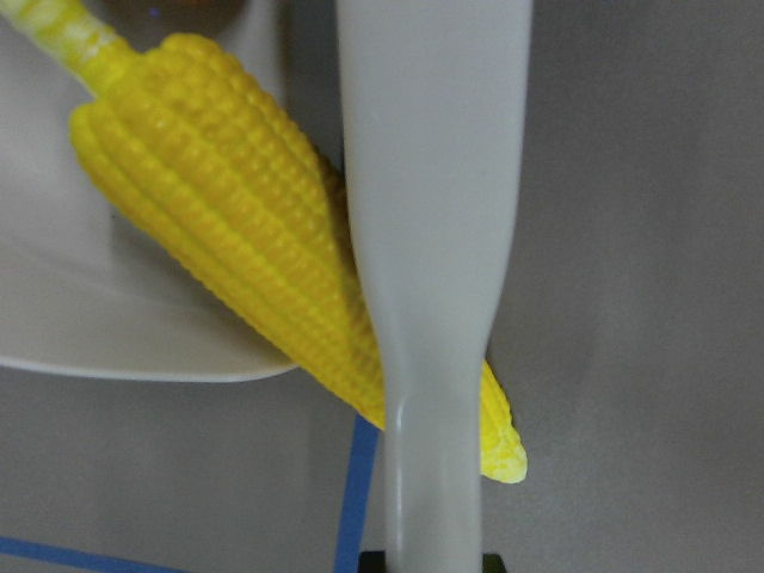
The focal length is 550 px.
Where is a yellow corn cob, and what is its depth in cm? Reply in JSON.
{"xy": [182, 140], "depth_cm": 12.9}
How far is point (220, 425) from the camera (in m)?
0.23
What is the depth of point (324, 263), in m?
0.14
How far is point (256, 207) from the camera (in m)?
0.14
